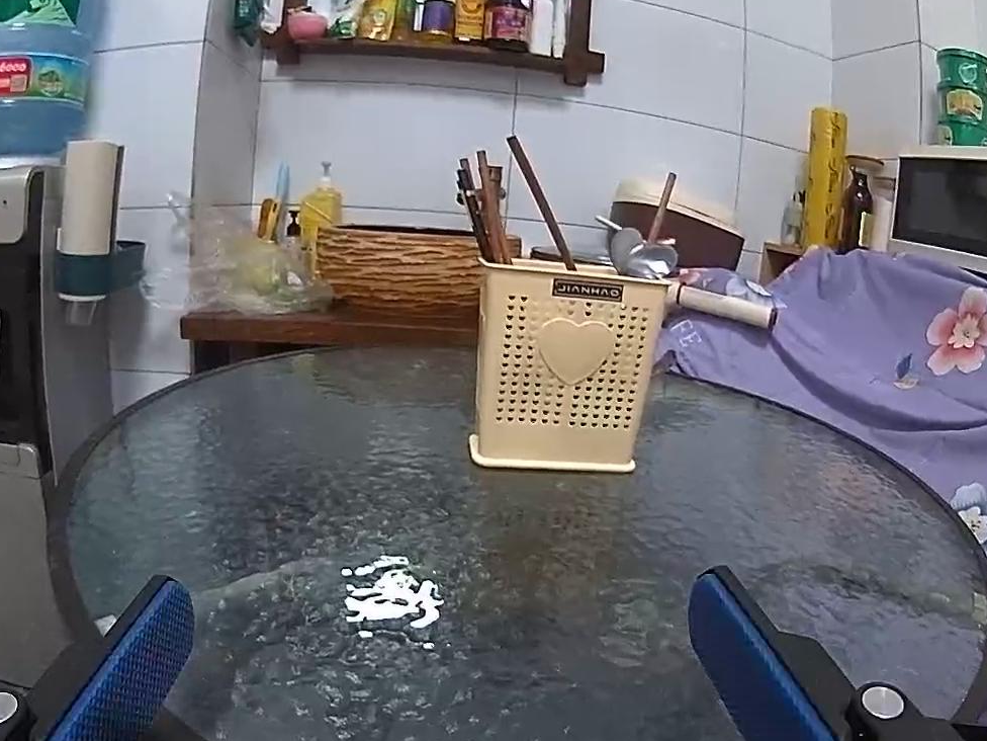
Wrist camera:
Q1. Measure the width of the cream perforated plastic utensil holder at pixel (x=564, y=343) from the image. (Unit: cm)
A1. 13.5

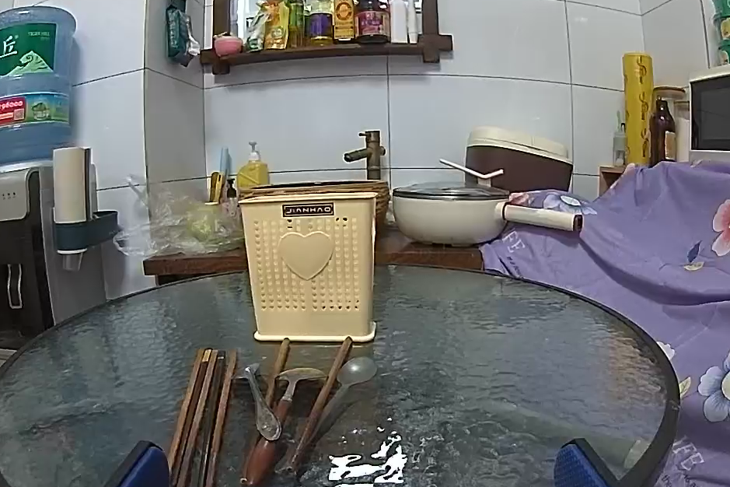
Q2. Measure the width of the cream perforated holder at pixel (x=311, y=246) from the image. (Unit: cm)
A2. 13.4

